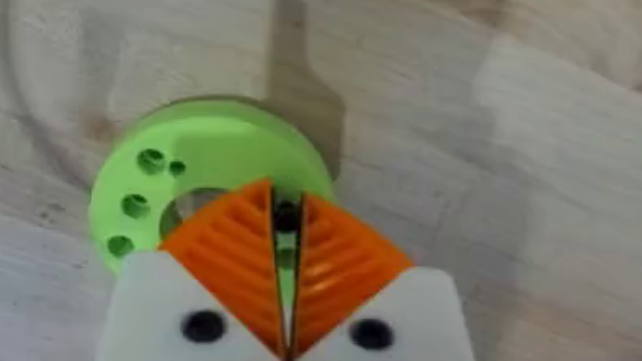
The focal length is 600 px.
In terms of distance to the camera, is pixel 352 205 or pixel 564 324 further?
pixel 564 324

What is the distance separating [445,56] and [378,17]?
27 millimetres

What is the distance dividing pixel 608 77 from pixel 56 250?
21.6cm

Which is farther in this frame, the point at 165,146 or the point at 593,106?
the point at 593,106

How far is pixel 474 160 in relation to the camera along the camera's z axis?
8.84 inches

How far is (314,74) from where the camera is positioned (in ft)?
0.671

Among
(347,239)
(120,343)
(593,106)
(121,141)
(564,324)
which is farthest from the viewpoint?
(564,324)

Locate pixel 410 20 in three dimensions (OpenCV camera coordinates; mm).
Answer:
(29, -52, 197)

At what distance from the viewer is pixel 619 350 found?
10.89 inches

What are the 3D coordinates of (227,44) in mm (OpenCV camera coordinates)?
(-31, -45, 197)

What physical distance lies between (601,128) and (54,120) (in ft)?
0.640

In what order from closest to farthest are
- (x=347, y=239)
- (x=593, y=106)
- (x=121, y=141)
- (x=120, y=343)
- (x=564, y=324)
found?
(x=120, y=343) < (x=347, y=239) < (x=121, y=141) < (x=593, y=106) < (x=564, y=324)

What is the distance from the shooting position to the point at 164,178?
197 mm

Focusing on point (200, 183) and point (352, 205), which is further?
point (352, 205)

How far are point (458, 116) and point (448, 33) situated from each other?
31 mm

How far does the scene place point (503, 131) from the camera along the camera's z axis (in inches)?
8.65

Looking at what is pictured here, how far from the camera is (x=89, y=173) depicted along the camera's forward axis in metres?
0.218

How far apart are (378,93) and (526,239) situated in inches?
3.46

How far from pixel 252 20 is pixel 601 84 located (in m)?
0.121

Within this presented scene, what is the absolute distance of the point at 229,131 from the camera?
0.627 ft

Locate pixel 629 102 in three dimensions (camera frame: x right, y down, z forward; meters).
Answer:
(0.106, -0.027, 0.217)

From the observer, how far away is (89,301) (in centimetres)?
24.9

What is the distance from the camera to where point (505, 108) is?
0.706 feet
